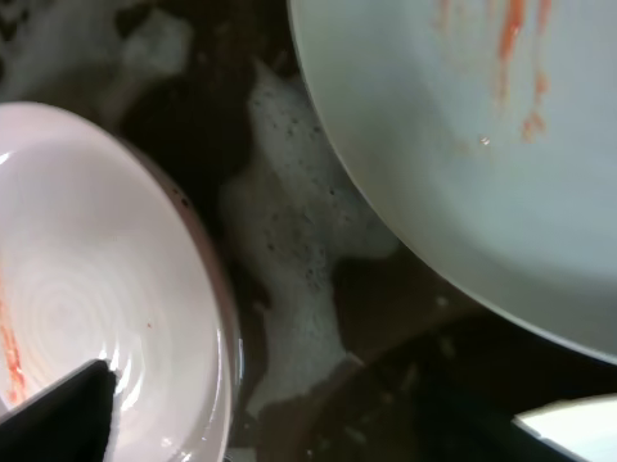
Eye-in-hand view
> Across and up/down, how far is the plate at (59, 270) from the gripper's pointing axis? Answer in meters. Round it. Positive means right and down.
[-0.09, 0.02]
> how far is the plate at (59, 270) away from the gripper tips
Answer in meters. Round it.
0.13
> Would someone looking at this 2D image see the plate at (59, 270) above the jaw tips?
yes
